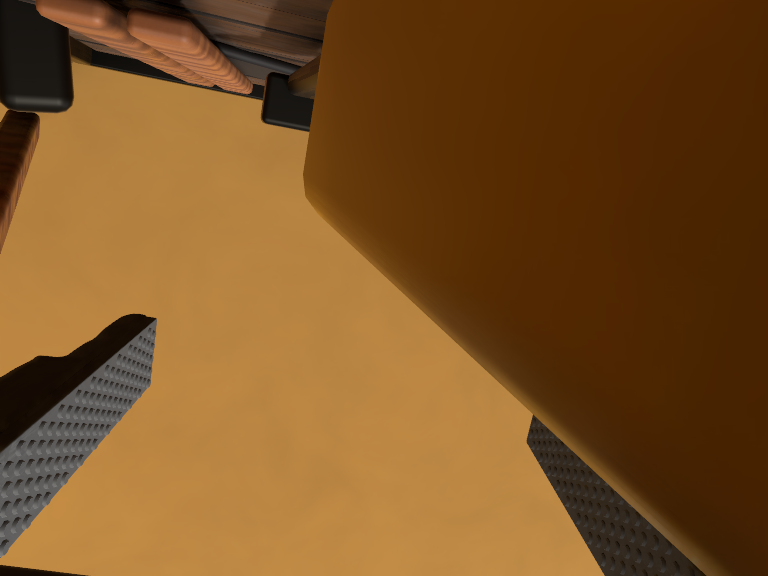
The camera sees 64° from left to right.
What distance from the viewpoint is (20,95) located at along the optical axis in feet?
2.26

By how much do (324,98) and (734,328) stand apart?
0.365 feet

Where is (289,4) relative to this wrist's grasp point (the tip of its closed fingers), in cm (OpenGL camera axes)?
(-5.4, 22.9, -21.9)

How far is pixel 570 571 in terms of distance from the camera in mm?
2094

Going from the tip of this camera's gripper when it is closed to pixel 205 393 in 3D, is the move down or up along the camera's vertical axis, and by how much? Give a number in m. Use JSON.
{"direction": "down", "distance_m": 0.246}

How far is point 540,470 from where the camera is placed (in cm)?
194.9

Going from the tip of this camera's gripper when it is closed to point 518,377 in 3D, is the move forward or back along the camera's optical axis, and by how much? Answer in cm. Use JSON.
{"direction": "back", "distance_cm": 16.4}

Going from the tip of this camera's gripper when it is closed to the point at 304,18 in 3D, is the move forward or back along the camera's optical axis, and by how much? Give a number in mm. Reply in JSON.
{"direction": "forward", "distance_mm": 259}

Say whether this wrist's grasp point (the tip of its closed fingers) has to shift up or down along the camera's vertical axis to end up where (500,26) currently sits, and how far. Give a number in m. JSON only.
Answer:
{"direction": "up", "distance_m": 0.052}

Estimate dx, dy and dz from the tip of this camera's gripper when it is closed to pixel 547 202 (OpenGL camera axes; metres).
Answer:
(0.022, 0.037, 0.168)

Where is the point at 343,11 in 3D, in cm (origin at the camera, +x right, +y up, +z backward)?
(-0.8, 5.2, -11.5)

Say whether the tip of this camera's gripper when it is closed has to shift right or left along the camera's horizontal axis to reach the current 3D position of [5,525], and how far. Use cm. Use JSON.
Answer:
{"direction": "left", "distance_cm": 6.0}

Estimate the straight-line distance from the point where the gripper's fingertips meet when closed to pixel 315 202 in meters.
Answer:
0.09

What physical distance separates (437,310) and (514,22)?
0.98 inches

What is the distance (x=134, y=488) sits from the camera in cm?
162.0

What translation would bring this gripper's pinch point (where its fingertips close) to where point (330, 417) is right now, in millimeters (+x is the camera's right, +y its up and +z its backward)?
(-138, -332, -1507)

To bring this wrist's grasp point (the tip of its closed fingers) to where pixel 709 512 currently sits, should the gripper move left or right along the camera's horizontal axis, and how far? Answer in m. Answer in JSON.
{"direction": "right", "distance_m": 0.025}

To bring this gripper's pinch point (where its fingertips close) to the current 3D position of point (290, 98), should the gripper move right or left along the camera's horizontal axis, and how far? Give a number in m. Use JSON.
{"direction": "left", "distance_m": 0.080}

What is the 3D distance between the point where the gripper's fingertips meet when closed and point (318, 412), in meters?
1.54

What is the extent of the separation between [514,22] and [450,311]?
0.077ft
